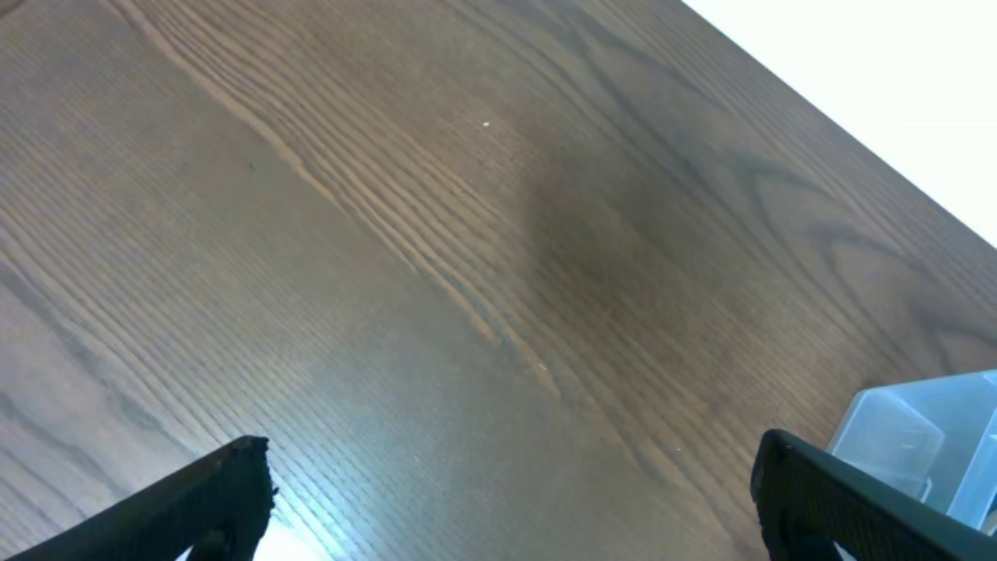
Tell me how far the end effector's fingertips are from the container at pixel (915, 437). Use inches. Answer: 17.7 inches
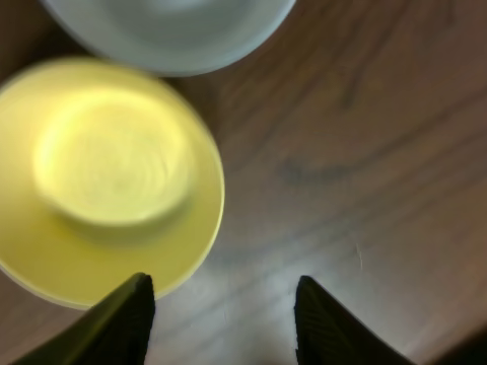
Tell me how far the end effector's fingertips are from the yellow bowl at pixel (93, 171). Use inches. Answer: 5.1 inches
